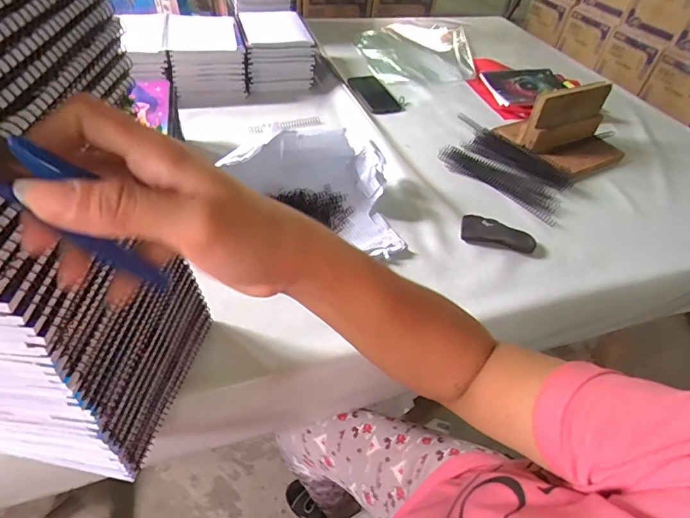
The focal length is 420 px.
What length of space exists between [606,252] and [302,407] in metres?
0.541

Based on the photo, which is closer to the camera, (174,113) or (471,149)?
(174,113)

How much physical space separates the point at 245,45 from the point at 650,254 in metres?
0.865

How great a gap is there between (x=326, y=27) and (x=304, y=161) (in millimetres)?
1017

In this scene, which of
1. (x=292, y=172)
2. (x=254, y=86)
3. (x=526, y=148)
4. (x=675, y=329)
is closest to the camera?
(x=292, y=172)

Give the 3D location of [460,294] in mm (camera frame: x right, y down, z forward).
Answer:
(165, 51, 603)

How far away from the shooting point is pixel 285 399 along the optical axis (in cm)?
55.7

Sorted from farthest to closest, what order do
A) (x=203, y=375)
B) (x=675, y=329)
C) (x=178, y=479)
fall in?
(x=675, y=329) > (x=178, y=479) > (x=203, y=375)

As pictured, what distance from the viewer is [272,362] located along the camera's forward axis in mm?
500

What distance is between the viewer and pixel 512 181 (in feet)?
2.619

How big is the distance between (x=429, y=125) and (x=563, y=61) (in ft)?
2.212

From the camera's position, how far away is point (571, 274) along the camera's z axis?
0.653m

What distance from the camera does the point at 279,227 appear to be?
7.44 inches

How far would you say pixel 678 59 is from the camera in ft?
5.496

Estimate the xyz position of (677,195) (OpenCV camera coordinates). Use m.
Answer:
(0.624, -0.119, 0.794)

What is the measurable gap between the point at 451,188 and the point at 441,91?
386 mm

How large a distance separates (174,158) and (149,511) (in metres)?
1.193

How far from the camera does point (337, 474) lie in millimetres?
619

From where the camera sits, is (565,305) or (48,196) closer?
(48,196)

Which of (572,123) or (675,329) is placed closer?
(572,123)

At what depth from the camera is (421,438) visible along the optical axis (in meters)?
0.571

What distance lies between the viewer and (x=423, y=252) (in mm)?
662

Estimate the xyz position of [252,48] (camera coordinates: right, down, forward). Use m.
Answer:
(-0.202, -0.458, 0.920)
